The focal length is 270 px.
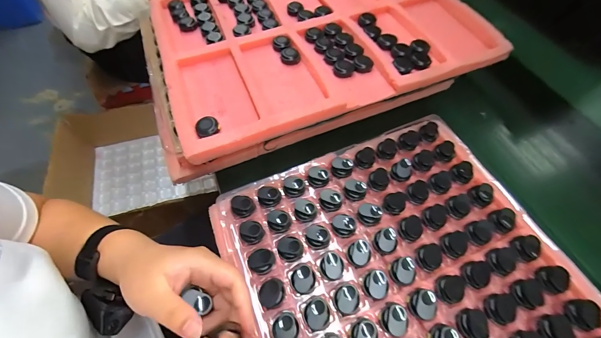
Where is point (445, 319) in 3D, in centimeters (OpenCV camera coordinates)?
(15.3, 15.9, 28.2)

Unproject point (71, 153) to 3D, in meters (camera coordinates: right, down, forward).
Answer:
(-0.770, -0.053, 0.901)

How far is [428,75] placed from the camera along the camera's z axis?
377 mm

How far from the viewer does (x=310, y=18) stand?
441 mm

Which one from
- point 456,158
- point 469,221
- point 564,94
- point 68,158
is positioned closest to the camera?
point 469,221

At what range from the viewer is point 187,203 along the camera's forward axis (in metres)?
0.665

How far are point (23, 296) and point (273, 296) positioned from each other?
209 mm

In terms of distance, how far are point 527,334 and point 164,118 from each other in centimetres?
49.5

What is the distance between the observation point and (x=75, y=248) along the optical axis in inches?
11.03

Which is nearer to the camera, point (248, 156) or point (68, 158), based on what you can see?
point (248, 156)

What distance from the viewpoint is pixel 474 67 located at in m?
0.394

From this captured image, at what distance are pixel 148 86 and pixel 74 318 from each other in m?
0.817

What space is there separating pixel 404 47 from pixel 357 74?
90 millimetres

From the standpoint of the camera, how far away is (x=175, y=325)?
203 mm

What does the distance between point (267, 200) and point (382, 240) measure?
5.92 inches

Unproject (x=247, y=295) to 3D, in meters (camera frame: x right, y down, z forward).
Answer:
(-0.045, 0.109, 0.230)

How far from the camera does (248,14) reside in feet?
1.500

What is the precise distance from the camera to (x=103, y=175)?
0.856 metres

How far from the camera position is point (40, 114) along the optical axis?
1344 millimetres

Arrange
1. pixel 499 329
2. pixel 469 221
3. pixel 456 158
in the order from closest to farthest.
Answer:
pixel 499 329 → pixel 469 221 → pixel 456 158

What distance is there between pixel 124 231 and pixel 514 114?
90.1 cm

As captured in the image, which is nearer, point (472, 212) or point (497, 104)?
point (472, 212)

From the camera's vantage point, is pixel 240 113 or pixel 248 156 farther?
pixel 248 156
